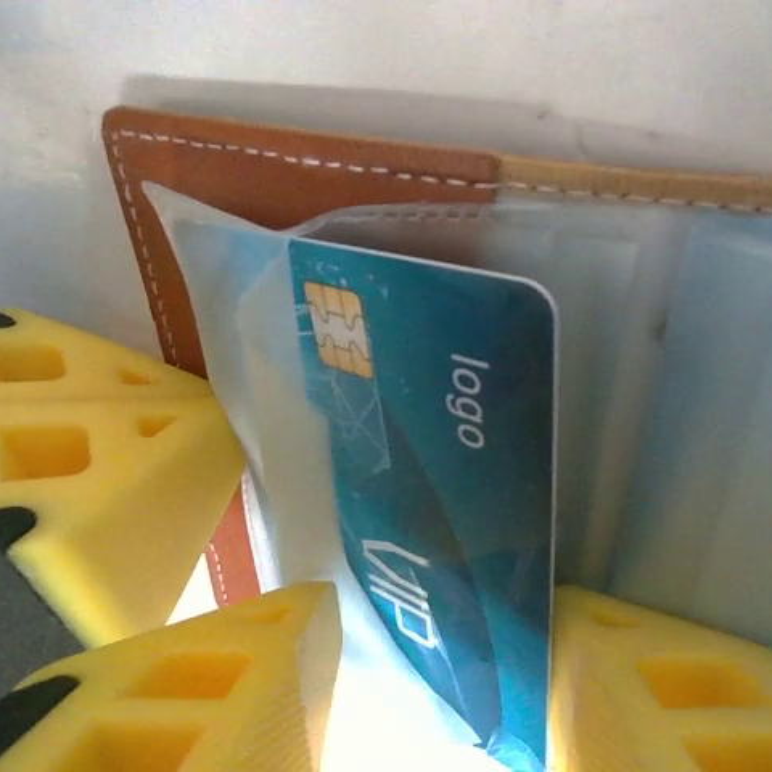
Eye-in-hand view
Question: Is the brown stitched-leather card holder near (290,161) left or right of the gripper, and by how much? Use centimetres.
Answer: Laterally, the brown stitched-leather card holder near (290,161) lies away from the gripper tips by 1.8 cm to the left.

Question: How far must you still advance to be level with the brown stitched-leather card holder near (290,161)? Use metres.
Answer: The forward distance from the fingertips along the gripper's axis to the brown stitched-leather card holder near (290,161) is 0.010 m.

